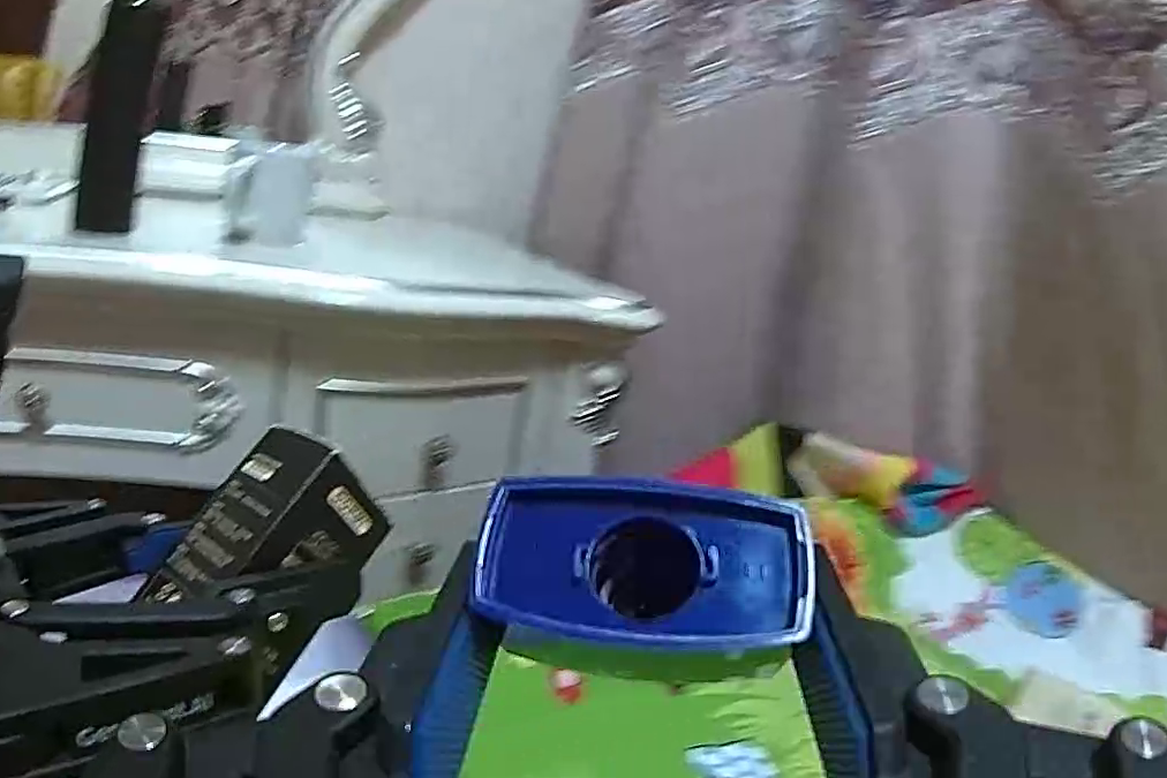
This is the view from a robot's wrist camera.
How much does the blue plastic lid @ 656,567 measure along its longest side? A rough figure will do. 5 centimeters
